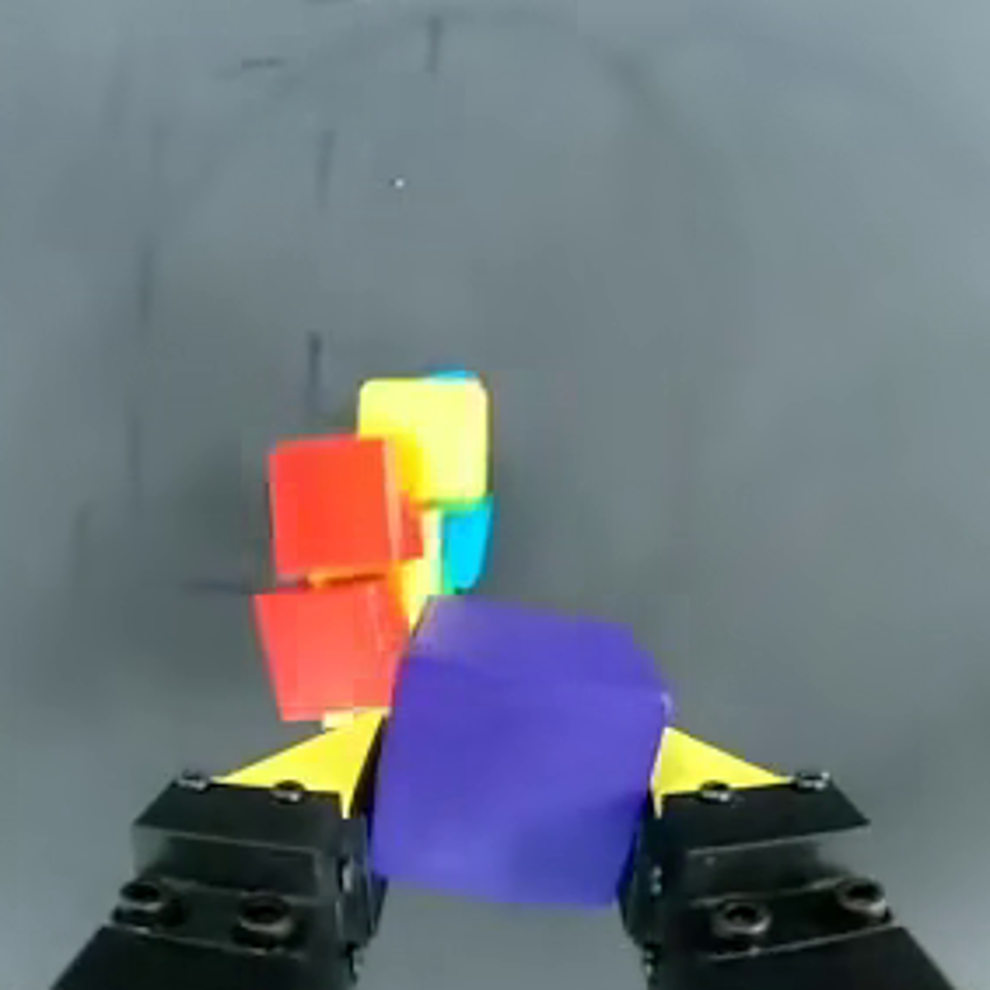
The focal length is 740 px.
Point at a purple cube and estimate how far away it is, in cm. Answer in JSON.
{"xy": [529, 715], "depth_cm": 7.6}
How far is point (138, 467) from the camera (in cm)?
29.2
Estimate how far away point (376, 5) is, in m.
0.29
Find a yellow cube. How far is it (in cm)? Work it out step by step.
Position in the image: (432, 418)
Endpoints: (423, 379), (423, 501)
Apparent size = 501 - 379 = 122 px
Physical size ≈ 3.2 cm
Distance = focal length * physical size / apparent size = 740 * 3.2 / 122 = 19.4 cm
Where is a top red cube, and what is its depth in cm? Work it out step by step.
Position in the image: (344, 522)
Endpoints: (340, 437), (347, 573)
Apparent size = sqrt((347 - 340)^2 + (573 - 437)^2) = 136 px
Physical size ≈ 3.1 cm
Distance = focal length * physical size / apparent size = 740 * 3.1 / 136 = 16.9 cm
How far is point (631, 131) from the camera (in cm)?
28.1
